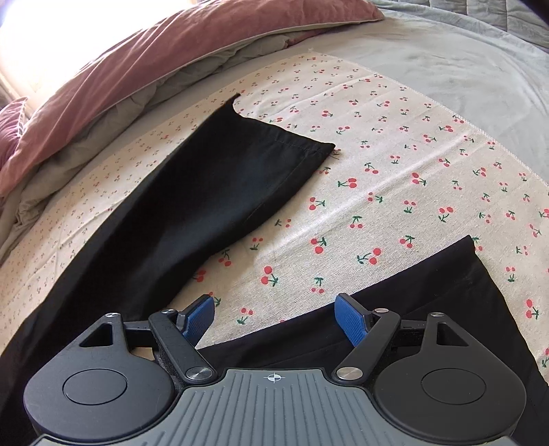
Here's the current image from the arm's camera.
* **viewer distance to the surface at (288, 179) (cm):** 22.6
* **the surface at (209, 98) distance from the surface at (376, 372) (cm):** 47.4
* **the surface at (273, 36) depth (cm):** 45.0
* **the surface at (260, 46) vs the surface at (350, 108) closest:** surface at (350, 108)
